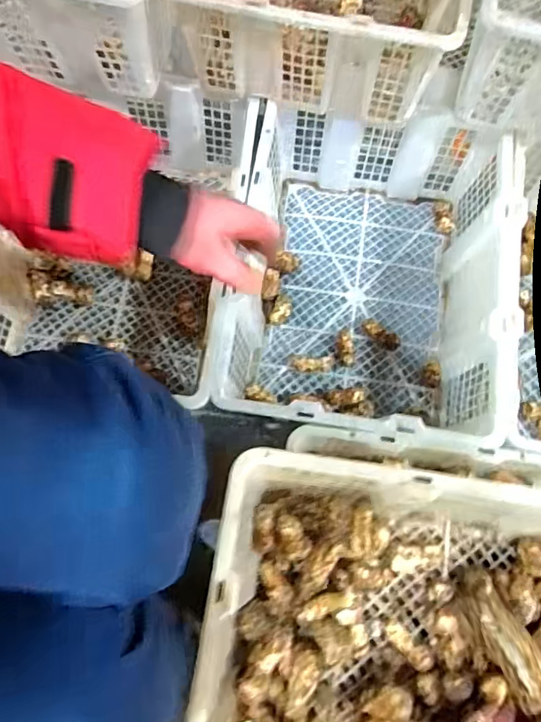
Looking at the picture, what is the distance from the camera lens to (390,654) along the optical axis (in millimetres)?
525

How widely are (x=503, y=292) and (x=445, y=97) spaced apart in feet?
1.06

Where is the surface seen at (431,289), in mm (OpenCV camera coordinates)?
(251, -112, 798)

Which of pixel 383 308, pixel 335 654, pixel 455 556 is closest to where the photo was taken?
pixel 335 654

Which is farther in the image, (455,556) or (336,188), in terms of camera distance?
(336,188)

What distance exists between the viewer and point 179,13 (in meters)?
0.58

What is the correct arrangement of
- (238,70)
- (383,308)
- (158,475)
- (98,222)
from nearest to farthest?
(158,475) → (98,222) → (238,70) → (383,308)

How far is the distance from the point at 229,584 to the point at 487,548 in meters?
0.31

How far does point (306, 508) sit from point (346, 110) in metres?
0.52

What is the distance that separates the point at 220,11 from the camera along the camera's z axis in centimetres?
56.4

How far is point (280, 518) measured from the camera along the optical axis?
1.643 feet

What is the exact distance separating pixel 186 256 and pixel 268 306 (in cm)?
41.1

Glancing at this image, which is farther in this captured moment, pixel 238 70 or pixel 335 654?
pixel 238 70

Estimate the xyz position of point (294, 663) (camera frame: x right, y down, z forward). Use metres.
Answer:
(0.023, 0.288, 0.486)

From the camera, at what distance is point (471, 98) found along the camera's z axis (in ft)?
2.16

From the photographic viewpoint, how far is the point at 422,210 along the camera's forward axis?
0.84 metres

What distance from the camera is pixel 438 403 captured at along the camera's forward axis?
0.75m

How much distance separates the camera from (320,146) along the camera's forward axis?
0.79 metres

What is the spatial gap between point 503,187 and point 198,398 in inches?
18.99

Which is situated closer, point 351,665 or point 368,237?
point 351,665

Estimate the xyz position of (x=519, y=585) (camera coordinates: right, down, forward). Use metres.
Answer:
(0.245, 0.221, 0.500)

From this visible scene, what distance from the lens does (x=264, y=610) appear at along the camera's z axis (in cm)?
49.6

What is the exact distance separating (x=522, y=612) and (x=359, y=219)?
58.9 cm
